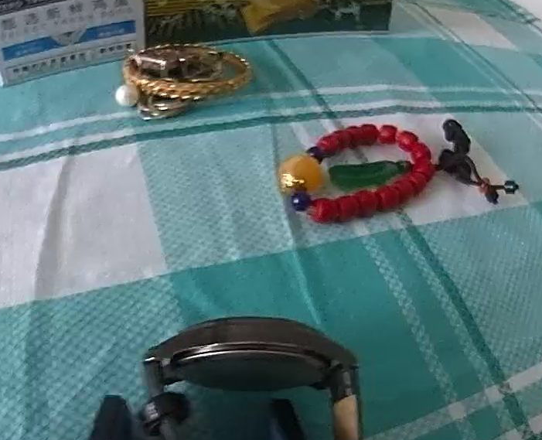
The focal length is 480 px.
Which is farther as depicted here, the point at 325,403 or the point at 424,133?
the point at 424,133

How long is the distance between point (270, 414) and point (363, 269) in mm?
72

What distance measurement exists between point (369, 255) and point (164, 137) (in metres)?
0.103

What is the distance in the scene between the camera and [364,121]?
238mm

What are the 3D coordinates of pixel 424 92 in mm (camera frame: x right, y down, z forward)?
(94, -79, 275)

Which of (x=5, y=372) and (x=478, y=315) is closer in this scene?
(x=5, y=372)

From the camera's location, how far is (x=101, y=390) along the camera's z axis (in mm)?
121

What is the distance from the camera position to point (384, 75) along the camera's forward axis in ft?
0.926

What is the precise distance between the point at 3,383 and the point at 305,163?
0.131m

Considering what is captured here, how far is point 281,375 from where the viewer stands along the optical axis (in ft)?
0.348

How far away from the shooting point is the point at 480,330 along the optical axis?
6.11 inches

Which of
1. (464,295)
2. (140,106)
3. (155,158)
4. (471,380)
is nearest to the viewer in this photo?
(471,380)

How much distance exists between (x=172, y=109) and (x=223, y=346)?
14.7 cm

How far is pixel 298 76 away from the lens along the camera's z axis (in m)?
0.263

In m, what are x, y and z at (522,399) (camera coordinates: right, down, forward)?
(0.087, 0.056, 0.137)

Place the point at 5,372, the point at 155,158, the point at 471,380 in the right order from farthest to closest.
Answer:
the point at 155,158
the point at 471,380
the point at 5,372

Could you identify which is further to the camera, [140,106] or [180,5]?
[180,5]

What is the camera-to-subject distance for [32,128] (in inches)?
8.05

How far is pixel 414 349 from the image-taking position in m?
0.146

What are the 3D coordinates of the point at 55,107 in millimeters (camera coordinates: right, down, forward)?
(-106, -60, 219)

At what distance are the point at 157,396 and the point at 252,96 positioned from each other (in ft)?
0.561

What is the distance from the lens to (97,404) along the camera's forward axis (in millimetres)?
118

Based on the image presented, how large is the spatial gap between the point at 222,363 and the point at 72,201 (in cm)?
10.5
